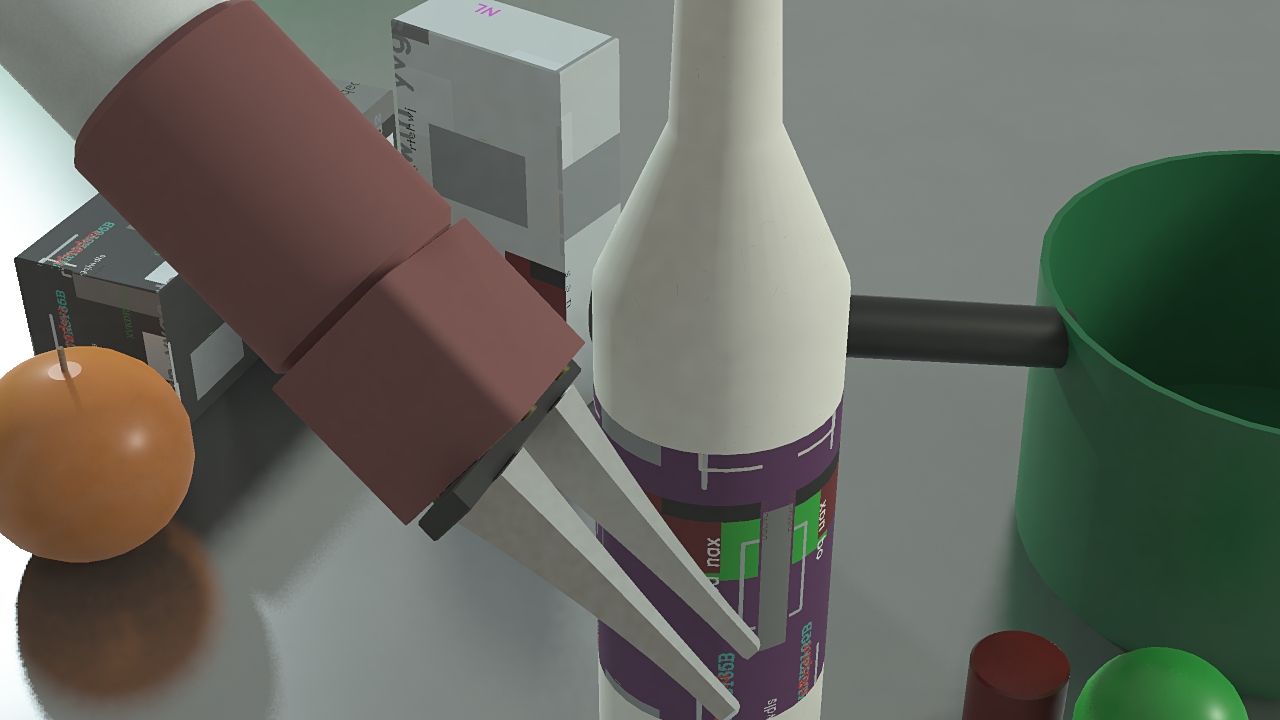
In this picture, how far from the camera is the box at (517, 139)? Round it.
77 centimetres.
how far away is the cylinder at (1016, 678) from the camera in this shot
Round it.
66 centimetres.
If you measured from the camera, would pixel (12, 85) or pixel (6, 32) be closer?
Pixel (6, 32).
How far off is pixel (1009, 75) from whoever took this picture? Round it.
110 centimetres.
